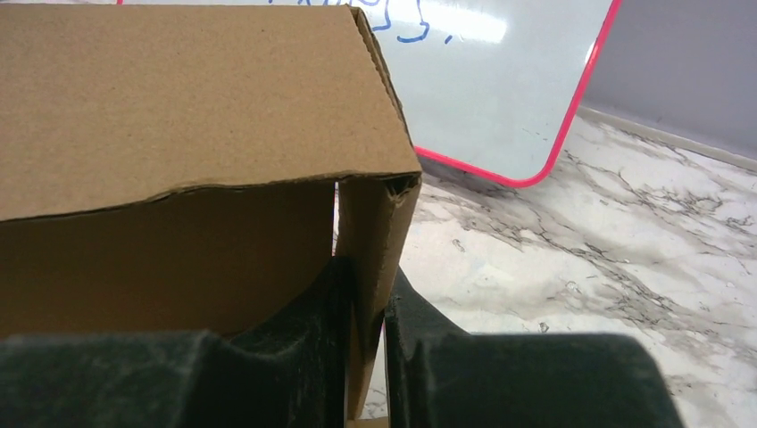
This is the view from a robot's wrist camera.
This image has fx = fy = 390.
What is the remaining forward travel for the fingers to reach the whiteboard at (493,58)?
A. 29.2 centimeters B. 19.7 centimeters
B
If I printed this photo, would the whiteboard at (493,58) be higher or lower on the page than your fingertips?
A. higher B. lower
A
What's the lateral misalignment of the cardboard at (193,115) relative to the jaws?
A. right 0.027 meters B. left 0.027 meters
B
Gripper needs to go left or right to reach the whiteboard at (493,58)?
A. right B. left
A
